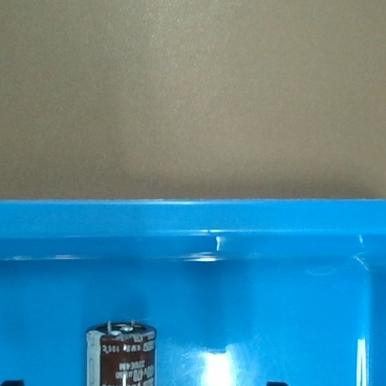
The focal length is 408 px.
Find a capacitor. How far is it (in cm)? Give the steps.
Position in the image: (121, 384)
Endpoints: (87, 384), (154, 384)
Apparent size = 154 - 87 = 67 px
Real size: about 2.8 cm
Distance = focal length * real size / apparent size = 408 * 2.8 / 67 = 17.1 cm
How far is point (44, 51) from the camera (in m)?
0.18
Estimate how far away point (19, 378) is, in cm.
18.7
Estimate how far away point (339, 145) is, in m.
0.20
